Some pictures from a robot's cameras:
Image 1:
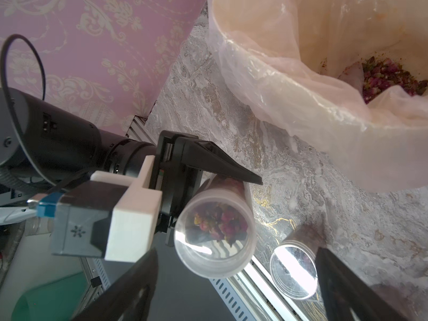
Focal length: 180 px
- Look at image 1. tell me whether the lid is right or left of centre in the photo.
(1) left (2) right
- 2
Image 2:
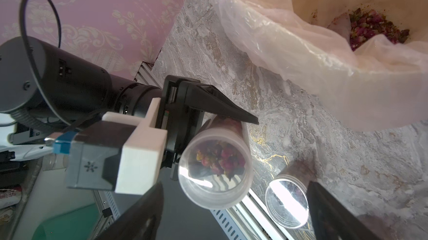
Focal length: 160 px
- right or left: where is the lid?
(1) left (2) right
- 2
